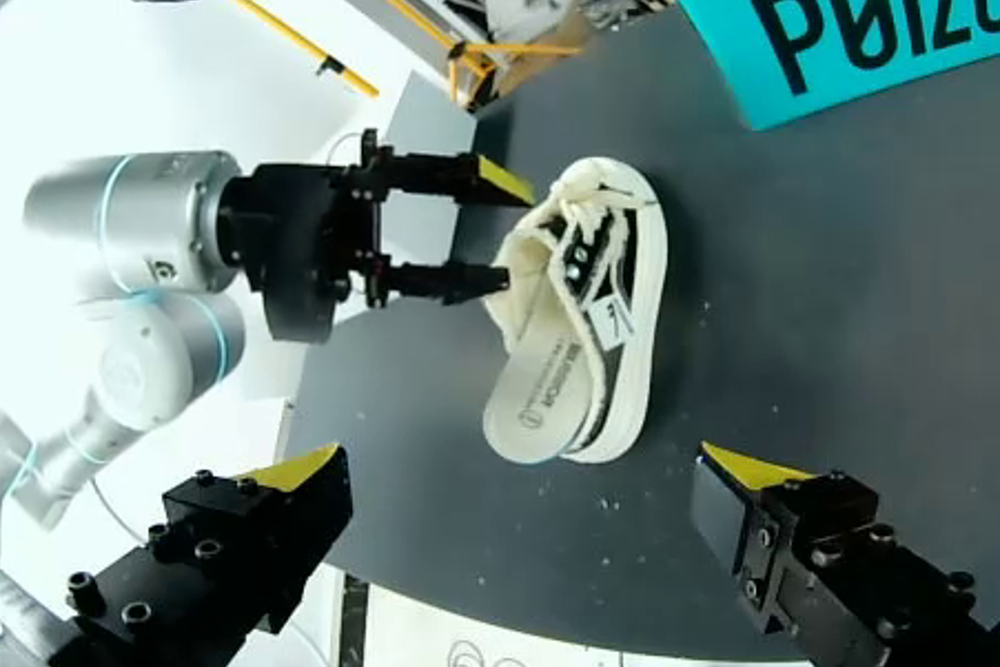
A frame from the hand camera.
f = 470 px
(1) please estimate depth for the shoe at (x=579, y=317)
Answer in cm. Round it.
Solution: 30 centimetres
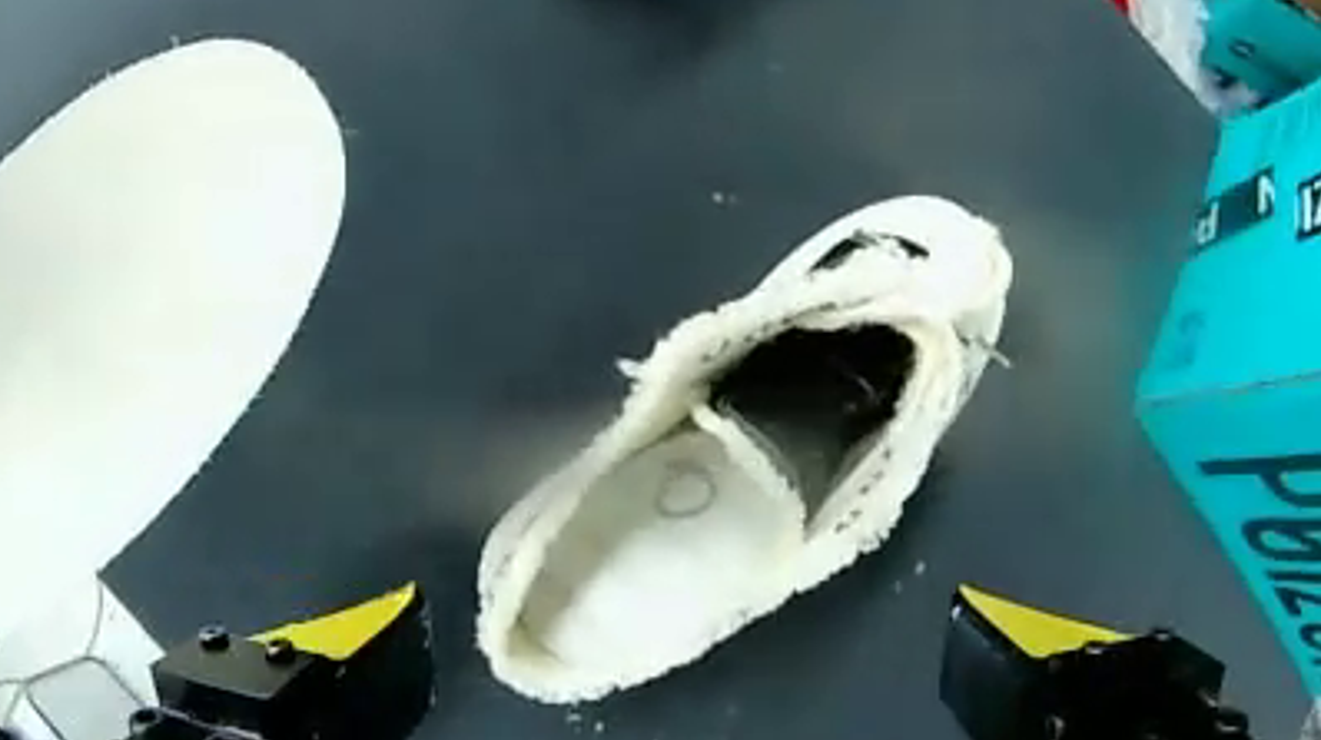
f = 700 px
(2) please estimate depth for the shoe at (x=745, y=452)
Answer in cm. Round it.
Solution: 20 centimetres
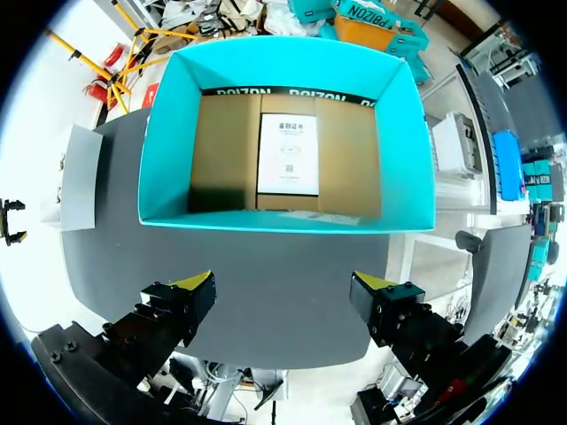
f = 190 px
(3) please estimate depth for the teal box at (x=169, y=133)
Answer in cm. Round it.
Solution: 25 centimetres
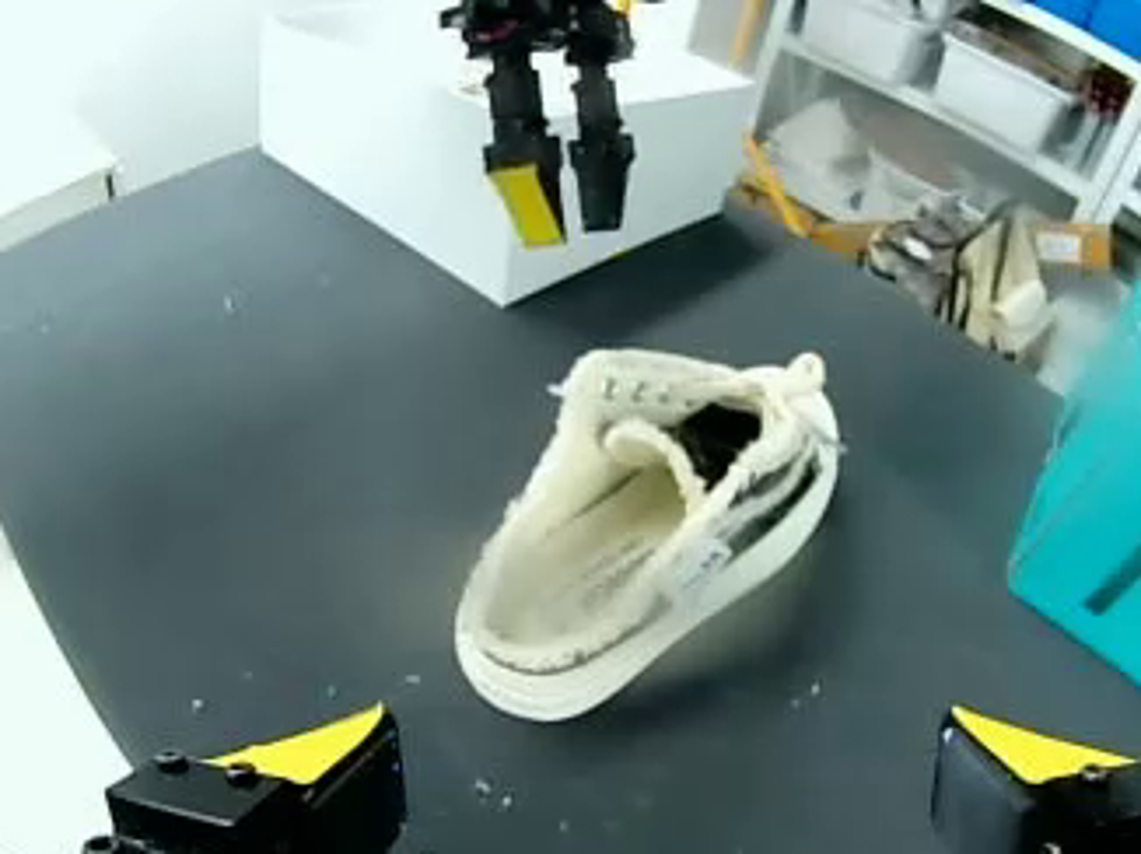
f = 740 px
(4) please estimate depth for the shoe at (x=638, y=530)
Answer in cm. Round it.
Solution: 36 centimetres
